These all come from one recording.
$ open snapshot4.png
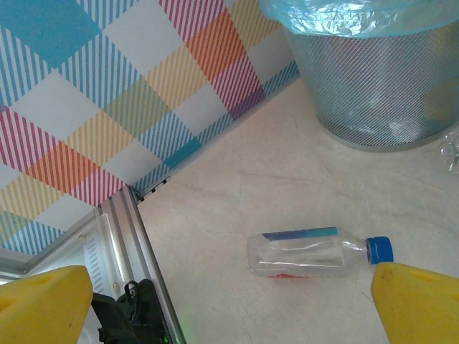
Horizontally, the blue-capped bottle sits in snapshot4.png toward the right.
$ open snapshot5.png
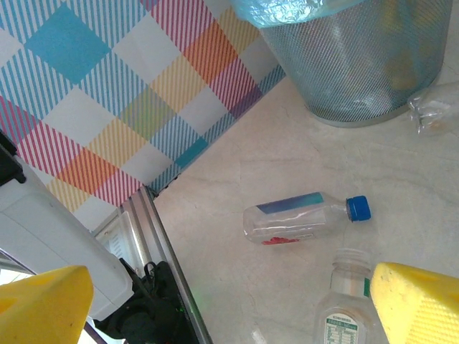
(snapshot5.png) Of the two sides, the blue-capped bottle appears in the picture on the right.
